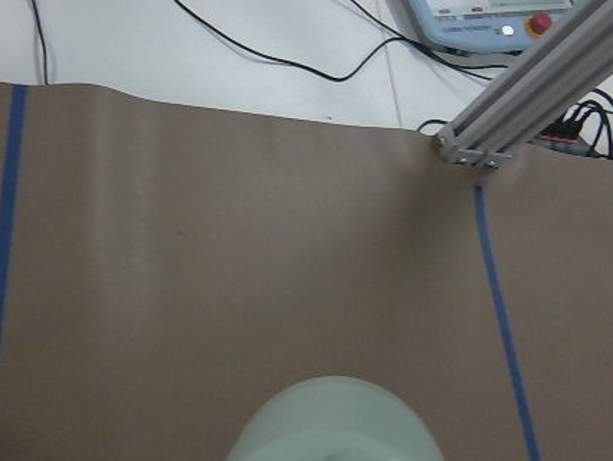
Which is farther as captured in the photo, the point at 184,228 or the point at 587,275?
the point at 587,275

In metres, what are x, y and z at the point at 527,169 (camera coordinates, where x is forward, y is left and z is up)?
(0.656, -0.215, 0.060)

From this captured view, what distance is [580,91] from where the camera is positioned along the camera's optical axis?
525 mm

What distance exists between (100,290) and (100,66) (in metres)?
0.29

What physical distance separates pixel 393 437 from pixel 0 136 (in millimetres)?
417

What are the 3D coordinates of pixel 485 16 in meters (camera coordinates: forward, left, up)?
(0.865, -0.232, 0.277)

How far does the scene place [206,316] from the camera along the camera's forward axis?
473 millimetres

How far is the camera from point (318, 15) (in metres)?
0.80

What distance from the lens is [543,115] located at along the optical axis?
556 millimetres

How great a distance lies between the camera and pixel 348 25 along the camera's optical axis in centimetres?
80.9

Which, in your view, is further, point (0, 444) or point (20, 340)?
point (20, 340)

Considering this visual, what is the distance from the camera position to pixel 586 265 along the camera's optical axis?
2.077 ft

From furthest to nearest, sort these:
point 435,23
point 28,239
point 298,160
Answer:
point 435,23 → point 298,160 → point 28,239

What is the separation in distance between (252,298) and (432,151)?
236 mm

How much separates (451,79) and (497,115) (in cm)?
29.3

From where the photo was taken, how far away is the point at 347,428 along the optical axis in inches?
5.56

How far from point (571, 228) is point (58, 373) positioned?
0.48 metres

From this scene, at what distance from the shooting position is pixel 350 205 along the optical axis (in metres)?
0.56

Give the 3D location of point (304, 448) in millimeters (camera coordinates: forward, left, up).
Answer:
(137, 0, -44)

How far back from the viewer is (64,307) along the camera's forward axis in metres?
0.44

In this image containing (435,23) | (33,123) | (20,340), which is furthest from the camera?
(435,23)

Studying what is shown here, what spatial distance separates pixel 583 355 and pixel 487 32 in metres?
0.45
